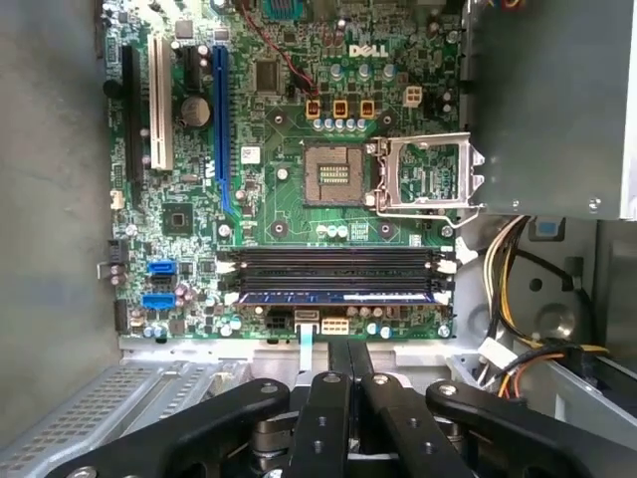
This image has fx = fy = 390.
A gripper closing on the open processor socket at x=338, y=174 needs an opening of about 4.1 centimeters.
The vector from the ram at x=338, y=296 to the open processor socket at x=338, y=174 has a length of 8.4 centimeters.
